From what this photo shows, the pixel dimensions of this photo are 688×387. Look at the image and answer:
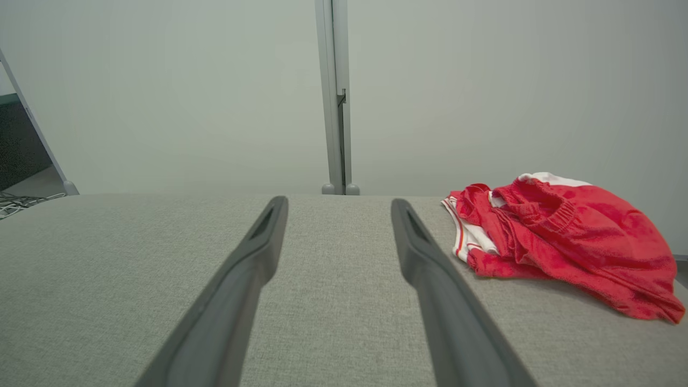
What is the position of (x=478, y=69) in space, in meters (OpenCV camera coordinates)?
(0.305, -0.270, 0.589)

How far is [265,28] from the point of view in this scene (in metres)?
0.61

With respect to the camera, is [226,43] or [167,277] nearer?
[167,277]

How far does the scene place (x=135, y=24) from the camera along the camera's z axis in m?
0.64

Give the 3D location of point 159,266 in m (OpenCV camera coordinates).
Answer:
(-0.216, 0.092, 0.305)

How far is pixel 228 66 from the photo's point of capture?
2.156ft

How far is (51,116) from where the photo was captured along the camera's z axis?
795mm

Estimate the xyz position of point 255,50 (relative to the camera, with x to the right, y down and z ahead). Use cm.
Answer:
(-20.9, -33.3, 63.1)

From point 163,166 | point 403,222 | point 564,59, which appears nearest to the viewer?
point 403,222

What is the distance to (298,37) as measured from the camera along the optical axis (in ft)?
1.99

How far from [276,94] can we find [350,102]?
19.1 centimetres

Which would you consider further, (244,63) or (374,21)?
(244,63)

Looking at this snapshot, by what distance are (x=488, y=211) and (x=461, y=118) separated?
1.226 ft

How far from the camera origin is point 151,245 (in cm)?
34.4

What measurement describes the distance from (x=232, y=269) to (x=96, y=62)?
3.181 feet

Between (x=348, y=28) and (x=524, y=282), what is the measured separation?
23.01 inches

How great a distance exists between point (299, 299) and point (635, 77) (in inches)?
32.68

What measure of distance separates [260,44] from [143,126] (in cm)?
44.8

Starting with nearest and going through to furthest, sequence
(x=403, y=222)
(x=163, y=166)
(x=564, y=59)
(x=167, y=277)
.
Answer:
1. (x=403, y=222)
2. (x=167, y=277)
3. (x=564, y=59)
4. (x=163, y=166)

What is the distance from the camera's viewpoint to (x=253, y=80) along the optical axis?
66.5 cm

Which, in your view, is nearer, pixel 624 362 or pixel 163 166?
pixel 624 362

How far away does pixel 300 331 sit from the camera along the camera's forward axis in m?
0.23

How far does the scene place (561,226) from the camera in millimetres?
250
